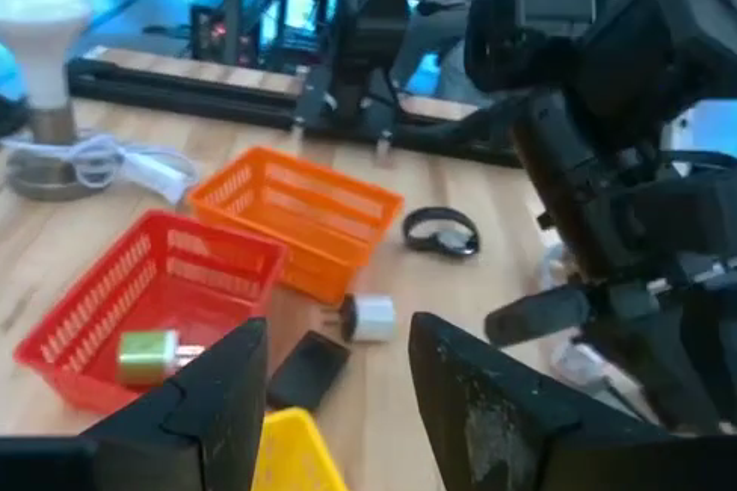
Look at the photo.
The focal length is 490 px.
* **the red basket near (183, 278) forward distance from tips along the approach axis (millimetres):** 264
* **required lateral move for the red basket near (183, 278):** left
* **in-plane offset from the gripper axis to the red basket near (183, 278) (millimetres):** 104 to the left / 98 down
